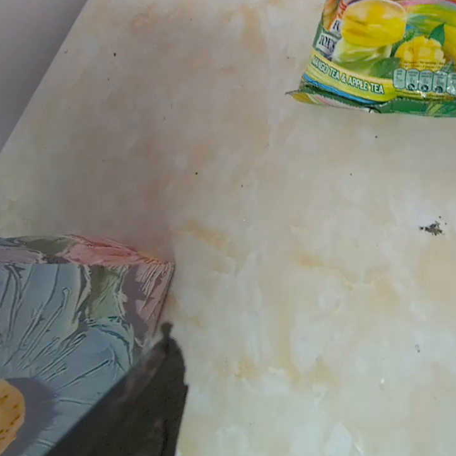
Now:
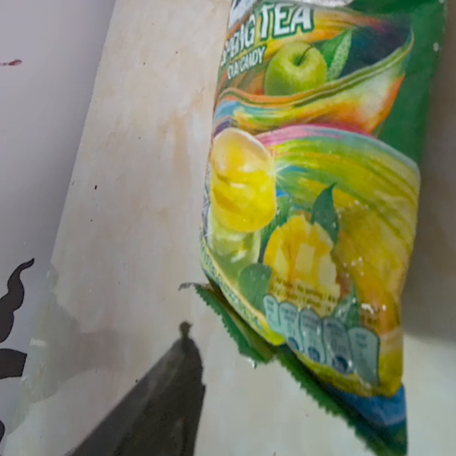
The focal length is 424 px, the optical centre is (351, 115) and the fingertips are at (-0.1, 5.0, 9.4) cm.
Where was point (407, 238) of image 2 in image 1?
out of view
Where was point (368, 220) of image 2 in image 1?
out of view
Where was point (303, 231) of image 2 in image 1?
[422, 42]
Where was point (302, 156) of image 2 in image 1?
[427, 11]
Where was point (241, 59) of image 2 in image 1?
out of view
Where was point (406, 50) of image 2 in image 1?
out of view
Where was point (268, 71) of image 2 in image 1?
out of view
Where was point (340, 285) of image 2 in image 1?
[445, 58]
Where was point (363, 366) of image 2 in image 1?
[452, 87]
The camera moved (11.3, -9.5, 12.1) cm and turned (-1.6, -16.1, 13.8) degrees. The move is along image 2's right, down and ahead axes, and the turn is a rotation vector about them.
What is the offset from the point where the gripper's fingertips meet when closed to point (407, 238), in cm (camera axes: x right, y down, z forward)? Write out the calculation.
In image 1: out of view, so can't triangulate
Depth ≈ 9.6 cm
Right of the camera ≈ 1.3 cm
Down from the camera ≈ 2.6 cm
Offset = (right, down, depth) - fingertips = (1.3, 2.6, 9.6) - (-0.1, 5.0, 9.4) = (1.4, -2.4, 0.2) cm
Between the fingers? no
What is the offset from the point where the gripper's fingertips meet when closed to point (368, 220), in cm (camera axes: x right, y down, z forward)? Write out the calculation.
In image 1: out of view, so can't triangulate
Depth ≈ 9.9 cm
Right of the camera ≈ 0.4 cm
Down from the camera ≈ 2.3 cm
Offset = (right, down, depth) - fingertips = (0.4, 2.3, 9.9) - (-0.1, 5.0, 9.4) = (0.5, -2.7, 0.5) cm
Between the fingers? no
